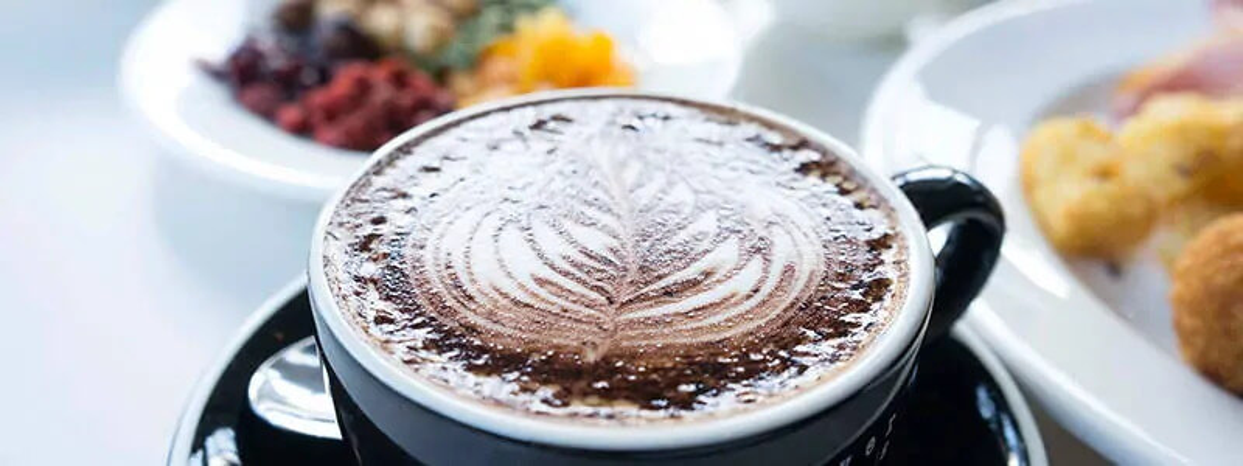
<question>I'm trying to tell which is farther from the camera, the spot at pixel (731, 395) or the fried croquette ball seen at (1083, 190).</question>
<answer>The fried croquette ball seen at (1083, 190) is deeper.</answer>
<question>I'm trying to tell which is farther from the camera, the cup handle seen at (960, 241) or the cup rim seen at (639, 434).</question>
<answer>The cup handle is deeper.</answer>
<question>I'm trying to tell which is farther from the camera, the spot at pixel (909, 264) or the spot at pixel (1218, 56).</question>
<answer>The spot at pixel (1218, 56) is deeper.</answer>
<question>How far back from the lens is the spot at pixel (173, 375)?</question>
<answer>Maybe 14.6 inches.</answer>
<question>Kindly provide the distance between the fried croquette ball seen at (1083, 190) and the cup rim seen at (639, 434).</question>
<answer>Close to 7.1 inches.</answer>
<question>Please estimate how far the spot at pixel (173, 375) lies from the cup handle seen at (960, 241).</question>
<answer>It's about 6.4 inches.</answer>
